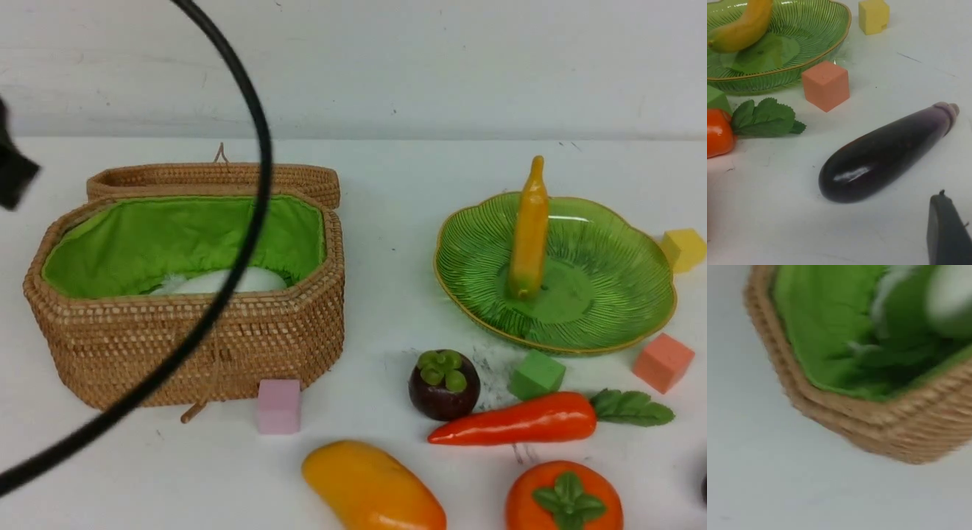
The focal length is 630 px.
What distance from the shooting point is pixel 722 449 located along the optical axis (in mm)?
508

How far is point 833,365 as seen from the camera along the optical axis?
39.4 cm

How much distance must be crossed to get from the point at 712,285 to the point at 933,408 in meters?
0.272

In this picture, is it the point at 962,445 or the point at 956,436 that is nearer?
the point at 956,436

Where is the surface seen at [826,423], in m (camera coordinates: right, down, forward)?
(-0.008, 0.016, 0.369)

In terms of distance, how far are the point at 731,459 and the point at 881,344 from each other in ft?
0.507

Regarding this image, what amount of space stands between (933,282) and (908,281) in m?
0.034

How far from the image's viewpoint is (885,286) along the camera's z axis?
1.523 feet

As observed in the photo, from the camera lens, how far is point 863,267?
455mm

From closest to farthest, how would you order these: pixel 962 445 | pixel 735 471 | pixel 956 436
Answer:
pixel 956 436
pixel 962 445
pixel 735 471

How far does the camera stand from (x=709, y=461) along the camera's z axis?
0.509 metres

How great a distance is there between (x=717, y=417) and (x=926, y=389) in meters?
0.227

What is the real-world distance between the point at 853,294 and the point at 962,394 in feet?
0.464

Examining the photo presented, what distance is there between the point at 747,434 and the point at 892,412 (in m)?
0.191

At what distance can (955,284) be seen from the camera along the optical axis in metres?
0.419

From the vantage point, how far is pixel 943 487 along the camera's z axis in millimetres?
452

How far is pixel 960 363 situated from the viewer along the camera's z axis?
1.122 feet

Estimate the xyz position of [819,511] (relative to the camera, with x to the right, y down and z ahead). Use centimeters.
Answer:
(-1.5, 8.5, 47.5)

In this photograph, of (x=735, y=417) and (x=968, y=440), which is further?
(x=735, y=417)

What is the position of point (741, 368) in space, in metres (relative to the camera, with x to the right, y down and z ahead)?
(-0.080, -0.024, 0.518)

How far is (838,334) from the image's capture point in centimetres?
43.0

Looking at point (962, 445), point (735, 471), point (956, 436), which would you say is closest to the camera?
point (956, 436)
